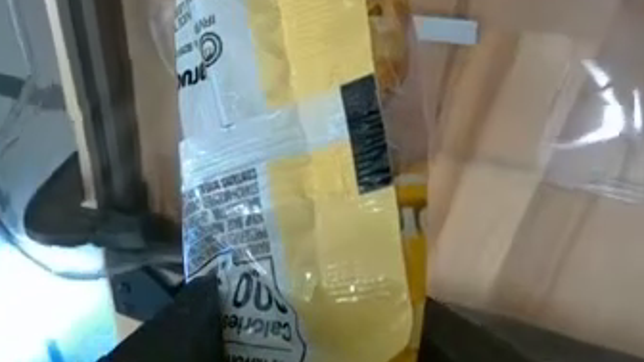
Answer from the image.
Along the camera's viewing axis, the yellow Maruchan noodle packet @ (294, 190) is 0.088 metres out.
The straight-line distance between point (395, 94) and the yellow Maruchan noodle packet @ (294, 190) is 0.019 metres.
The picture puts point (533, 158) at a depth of 0.250 metres.
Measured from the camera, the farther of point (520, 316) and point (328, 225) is point (520, 316).
